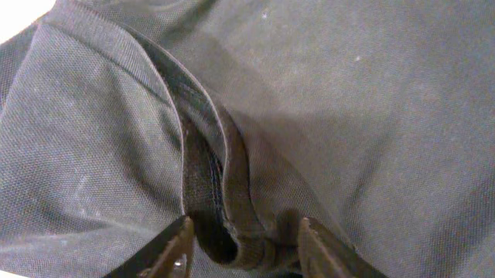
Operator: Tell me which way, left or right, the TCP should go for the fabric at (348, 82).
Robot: Right.
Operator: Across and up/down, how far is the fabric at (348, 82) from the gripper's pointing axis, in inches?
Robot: Right by 2.3 inches and up by 1.6 inches.
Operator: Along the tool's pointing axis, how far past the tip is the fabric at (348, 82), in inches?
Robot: 2.7 inches.
